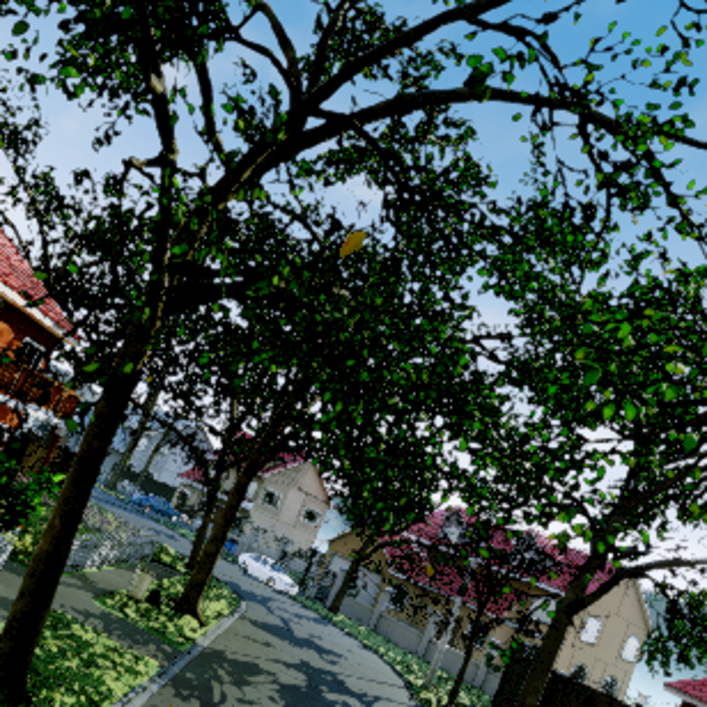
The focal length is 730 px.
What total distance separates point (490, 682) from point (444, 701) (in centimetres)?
977

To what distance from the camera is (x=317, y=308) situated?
9.43 metres

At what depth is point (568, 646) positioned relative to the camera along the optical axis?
45307 mm

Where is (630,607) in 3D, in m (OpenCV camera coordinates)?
(17.71, 16.88, 49.99)

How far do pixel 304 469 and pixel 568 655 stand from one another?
2584cm

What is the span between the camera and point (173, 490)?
73.4 meters

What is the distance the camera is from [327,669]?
23.5 metres

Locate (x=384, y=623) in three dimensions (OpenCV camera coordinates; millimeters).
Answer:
(1533, 15381, 41058)

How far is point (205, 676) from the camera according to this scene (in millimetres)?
15923

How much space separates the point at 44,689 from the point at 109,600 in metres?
8.21

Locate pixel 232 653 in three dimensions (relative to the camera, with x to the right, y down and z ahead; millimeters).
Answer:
(-3421, 8391, 19581)

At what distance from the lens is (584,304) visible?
19.2 ft

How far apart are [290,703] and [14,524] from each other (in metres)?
9.16

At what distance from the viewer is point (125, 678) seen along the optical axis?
43.0 feet

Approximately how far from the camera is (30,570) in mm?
10220

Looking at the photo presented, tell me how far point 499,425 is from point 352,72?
8.96 m

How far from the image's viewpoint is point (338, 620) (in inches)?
1499
